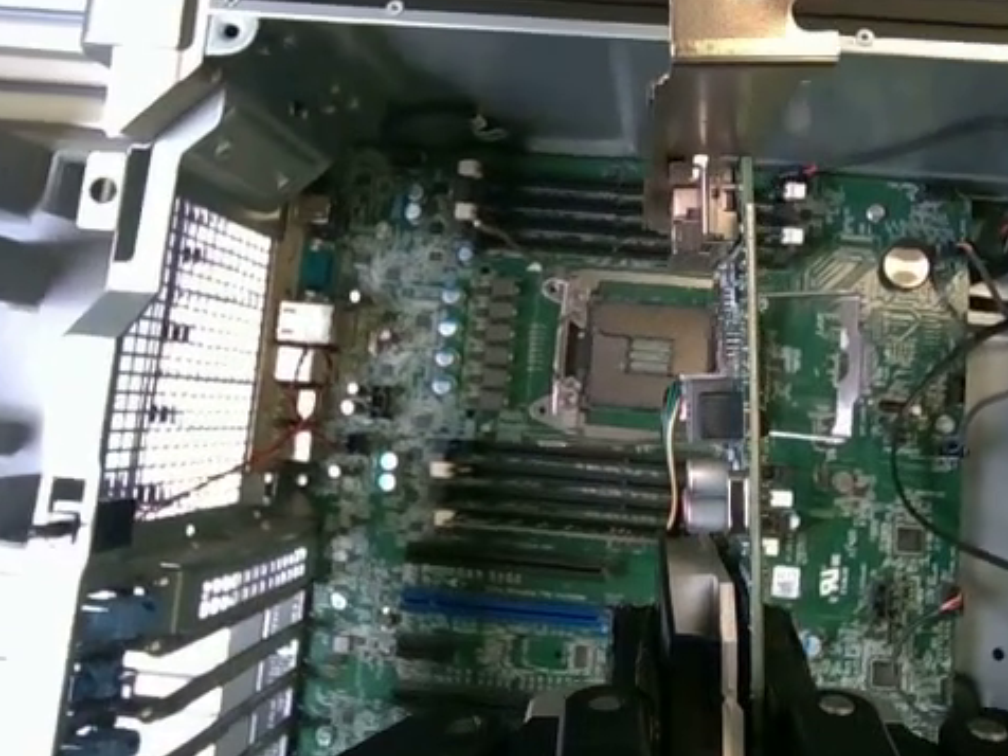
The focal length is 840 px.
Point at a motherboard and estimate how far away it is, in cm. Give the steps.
Location: (513, 342)
Endpoints: (303, 455), (888, 445)
Apparent span = √((888 - 303)² + (455 - 445)²) = 585 px
True span ≈ 26.2 cm
Distance from the camera = focal length × true span / apparent span = 840 × 26.2 / 585 = 37.6 cm
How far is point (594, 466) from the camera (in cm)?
37.3
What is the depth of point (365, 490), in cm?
37.9
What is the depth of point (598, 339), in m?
0.379
